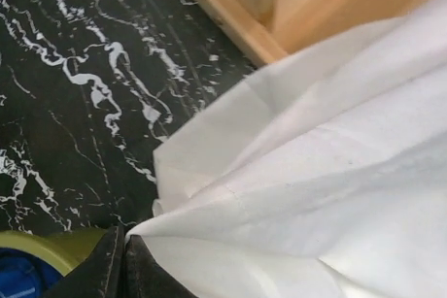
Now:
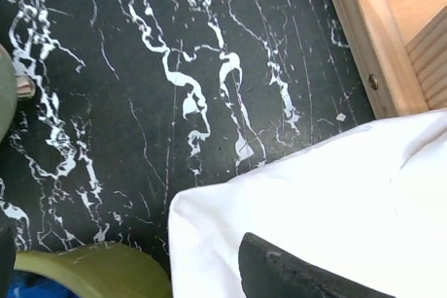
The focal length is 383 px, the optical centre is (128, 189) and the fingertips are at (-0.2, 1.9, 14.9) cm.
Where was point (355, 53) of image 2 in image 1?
[202, 6]
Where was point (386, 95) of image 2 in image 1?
[228, 26]
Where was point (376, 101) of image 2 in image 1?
[229, 34]
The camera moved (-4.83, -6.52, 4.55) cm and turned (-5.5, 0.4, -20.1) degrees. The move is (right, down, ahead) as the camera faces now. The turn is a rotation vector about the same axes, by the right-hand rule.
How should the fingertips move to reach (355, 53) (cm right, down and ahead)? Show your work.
Match in image 1: (202, 6)
Lens distortion: small
Corrected for the turn = (202, 6) rotated by (5.5, -0.4, 20.1) degrees = (270, -2)
Disparity in x = 270 - 355 = -85 px
Pixels from centre = 270 - 128 = 142 px
Depth = (focal length · move right - pixels from centre · move ahead) / disparity = (383 · (-4.83) - 142 · 4.55) / (-85) = (-1849.89 - 646.1) / (-85) = -2495.99 / (-85) = 29.4 cm
Right of the camera ≈ 17.7 cm
Down from the camera ≈ -10.6 cm
Offset = (right, down, depth) - fingertips = (17.7, -10.6, 29.4) - (-0.2, 1.9, 14.9) = (17.9, -12.5, 14.5) cm
If I closed now, would that point be between the fingertips? no
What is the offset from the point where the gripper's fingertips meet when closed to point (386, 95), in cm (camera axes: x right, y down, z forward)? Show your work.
Match in image 1: (228, 26)
Lens distortion: small
Corrected for the turn = (228, 26) rotated by (5.5, -0.4, 20.1) degrees = (288, 28)
Disparity in x = 288 - 386 = -98 px
Pixels from centre = 288 - 128 = 160 px
Depth = (focal length · move right - pixels from centre · move ahead) / disparity = (383 · (-4.83) - 160 · 4.55) / (-98) = (-1849.89 - 728) / (-98) = -2577.89 / (-98) = 26.3 cm
Right of the camera ≈ 18.0 cm
Down from the camera ≈ -6.6 cm
Offset = (right, down, depth) - fingertips = (18.0, -6.6, 26.3) - (-0.2, 1.9, 14.9) = (18.2, -8.5, 11.4) cm
If I closed now, would that point be between the fingertips? no
